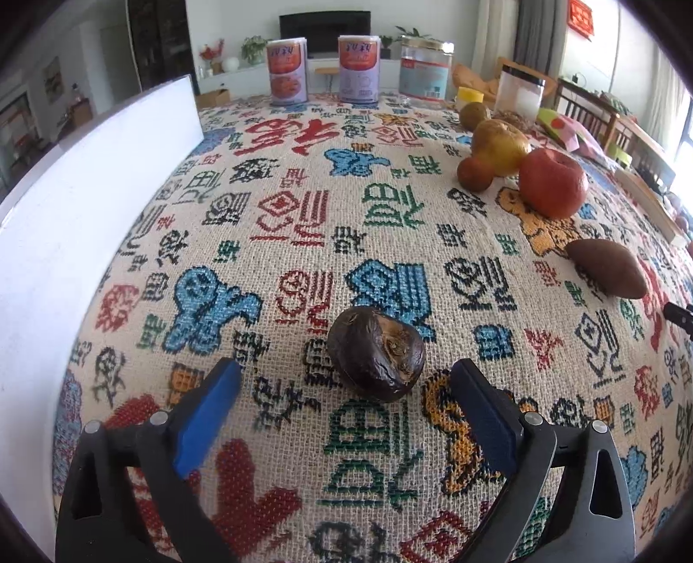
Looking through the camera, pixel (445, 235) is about 16.9 cm away.
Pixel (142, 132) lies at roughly 17.0 cm from the camera.
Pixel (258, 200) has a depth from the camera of 19.3 cm.
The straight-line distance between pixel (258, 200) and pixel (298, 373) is 13.8 cm.
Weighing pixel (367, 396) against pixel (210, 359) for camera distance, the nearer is pixel (367, 396).
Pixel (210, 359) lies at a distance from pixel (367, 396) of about 7.8 cm.
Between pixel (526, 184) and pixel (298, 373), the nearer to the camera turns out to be pixel (298, 373).
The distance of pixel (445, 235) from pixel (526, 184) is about 10.7 cm.
